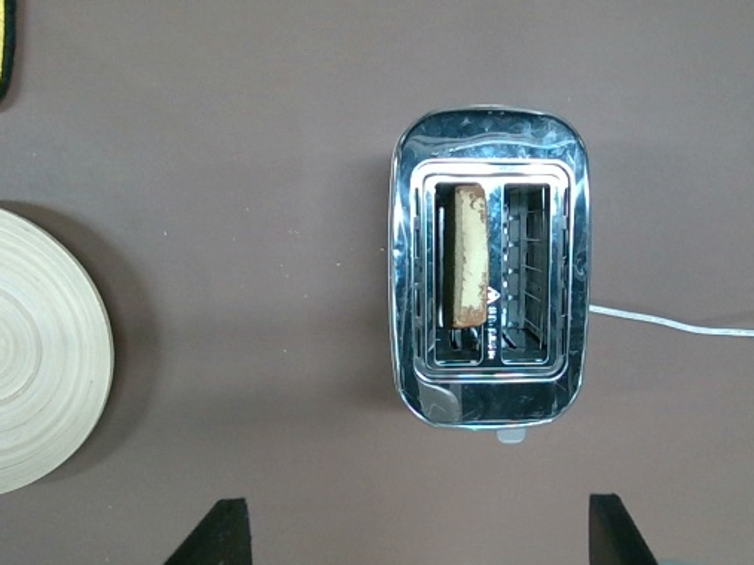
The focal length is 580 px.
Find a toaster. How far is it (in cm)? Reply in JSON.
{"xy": [490, 213], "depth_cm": 44.2}
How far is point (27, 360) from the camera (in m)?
0.58
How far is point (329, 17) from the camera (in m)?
0.58
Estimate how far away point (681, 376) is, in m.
0.65
